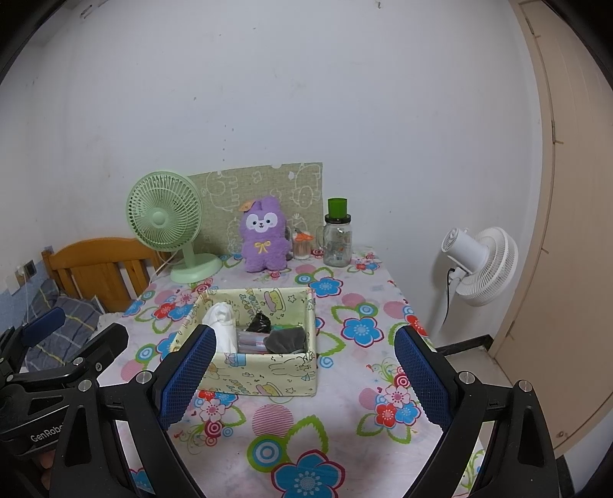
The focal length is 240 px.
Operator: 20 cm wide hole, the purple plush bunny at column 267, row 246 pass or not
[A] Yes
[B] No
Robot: A
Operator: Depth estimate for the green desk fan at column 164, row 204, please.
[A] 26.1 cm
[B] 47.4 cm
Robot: B
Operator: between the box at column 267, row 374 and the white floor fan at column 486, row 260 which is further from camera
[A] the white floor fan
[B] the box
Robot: A
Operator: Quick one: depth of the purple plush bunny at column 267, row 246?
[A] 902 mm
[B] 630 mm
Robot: B
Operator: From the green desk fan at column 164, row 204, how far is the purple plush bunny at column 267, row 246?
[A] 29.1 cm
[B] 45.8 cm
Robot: A
